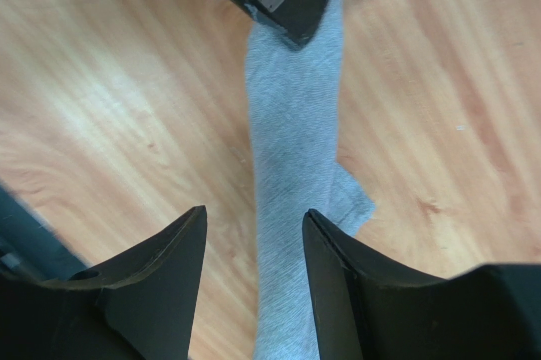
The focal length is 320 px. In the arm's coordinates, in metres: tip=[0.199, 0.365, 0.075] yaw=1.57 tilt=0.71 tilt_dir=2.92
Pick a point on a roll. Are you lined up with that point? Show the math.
Roll: pixel (293, 150)
Going straight down, the gripper lands at: (238, 188)
Error right in the image ≈ 0.026 m
Error up in the image ≈ 0.027 m
Image right, in the arm's axes = (cos(yaw), sin(yaw)) = (cos(1.57), sin(1.57)) = (0.001, 1.000)
Image up, in the arm's axes = (-sin(yaw), cos(yaw)) = (-1.000, 0.001)
Move = error right × image right + error up × image up = 0.026 × (0.001, 1.000) + 0.027 × (-1.000, 0.001) = (-0.027, 0.026) m
Target = tip + move = (0.199, 0.365) + (-0.027, 0.026) = (0.172, 0.391) m
Length of the move = √((-0.027)² + 0.026²) = 0.037 m
Lined up (within 0.02 m)? 0.037 ≥ 0.02, so no
